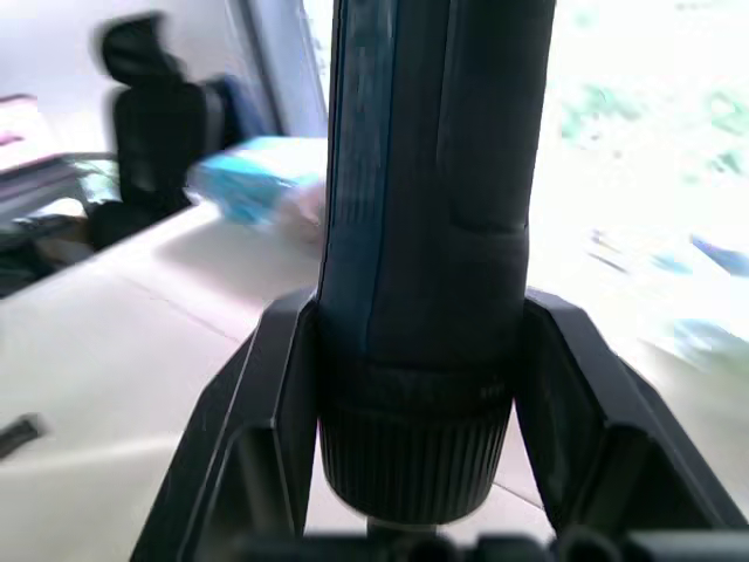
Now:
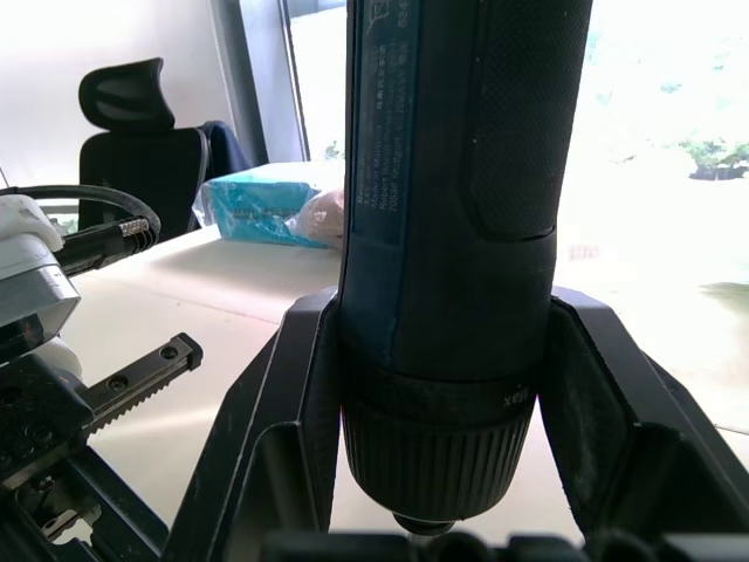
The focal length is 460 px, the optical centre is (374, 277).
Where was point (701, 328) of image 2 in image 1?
hidden
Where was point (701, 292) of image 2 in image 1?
hidden
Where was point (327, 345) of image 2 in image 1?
on the gripper
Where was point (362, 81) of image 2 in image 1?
on the gripper
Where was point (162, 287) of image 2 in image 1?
[145, 278]
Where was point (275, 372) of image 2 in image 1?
on the gripper
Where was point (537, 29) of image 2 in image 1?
on the gripper
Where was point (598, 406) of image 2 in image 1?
on the gripper
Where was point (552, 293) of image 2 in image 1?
on the gripper
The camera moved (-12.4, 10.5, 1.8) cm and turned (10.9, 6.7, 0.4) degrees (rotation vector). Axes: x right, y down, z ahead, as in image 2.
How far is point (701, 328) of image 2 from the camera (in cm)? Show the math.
In image 1: hidden, so can't triangulate
Estimated depth ≈ 31.9 cm
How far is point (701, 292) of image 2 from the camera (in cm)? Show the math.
In image 1: hidden, so can't triangulate
Estimated depth ≈ 36.7 cm
